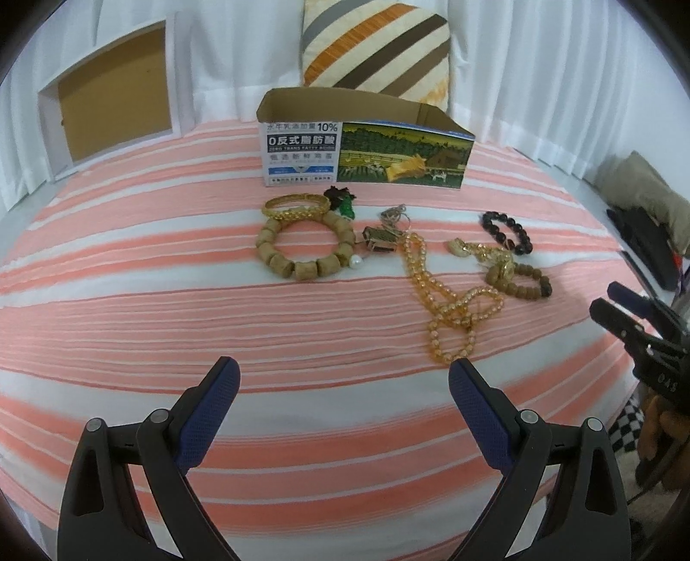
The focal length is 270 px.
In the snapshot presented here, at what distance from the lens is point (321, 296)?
0.625ft

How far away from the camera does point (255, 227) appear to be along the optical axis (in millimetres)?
238

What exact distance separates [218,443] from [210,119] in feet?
2.34

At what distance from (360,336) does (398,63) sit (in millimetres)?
638

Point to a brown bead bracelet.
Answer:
[517,281]

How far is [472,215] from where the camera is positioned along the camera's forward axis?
0.30 meters

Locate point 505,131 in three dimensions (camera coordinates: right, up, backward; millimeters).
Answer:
(532, 505, -643)

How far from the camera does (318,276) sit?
0.666 feet

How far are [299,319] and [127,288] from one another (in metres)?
0.16

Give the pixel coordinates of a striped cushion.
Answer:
(375, 47)

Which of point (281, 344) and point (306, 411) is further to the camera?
point (281, 344)

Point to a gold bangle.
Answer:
(296, 206)

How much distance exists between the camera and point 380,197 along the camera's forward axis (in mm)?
299

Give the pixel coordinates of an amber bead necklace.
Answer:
(448,302)

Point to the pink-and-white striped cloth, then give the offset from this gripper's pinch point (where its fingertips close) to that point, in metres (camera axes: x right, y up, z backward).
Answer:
(129, 311), offset (-0.168, 0.015, -0.028)

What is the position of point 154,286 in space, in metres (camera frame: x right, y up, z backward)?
(-0.154, -0.001, -0.179)

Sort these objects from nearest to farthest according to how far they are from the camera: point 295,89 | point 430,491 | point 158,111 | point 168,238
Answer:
point 430,491, point 168,238, point 295,89, point 158,111

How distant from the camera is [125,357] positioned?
0.438 feet

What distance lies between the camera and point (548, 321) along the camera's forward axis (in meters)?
0.19

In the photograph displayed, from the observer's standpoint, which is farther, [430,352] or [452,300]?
[452,300]

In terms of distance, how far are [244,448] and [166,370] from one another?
0.07m

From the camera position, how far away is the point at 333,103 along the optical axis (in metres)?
0.39

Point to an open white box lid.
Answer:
[112, 99]
